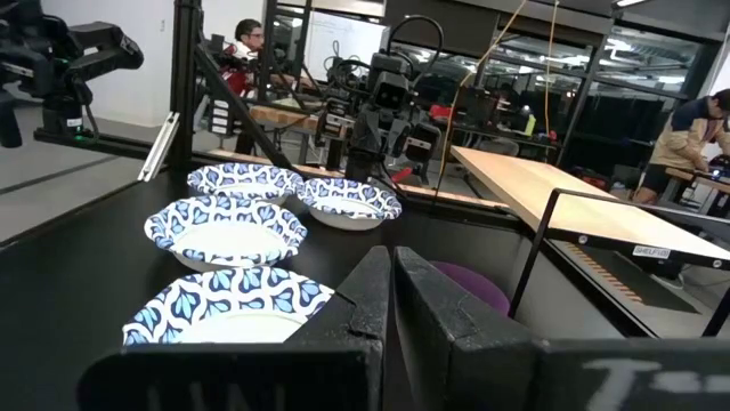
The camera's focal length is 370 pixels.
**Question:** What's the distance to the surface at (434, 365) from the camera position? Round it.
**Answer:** 3 in

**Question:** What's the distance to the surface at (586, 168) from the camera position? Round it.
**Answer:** 152 in

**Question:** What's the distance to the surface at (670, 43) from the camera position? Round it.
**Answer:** 139 in

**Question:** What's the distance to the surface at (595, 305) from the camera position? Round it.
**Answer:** 21 in

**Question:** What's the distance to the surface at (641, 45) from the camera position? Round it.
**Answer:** 140 in

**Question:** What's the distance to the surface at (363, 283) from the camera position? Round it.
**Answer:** 3 in

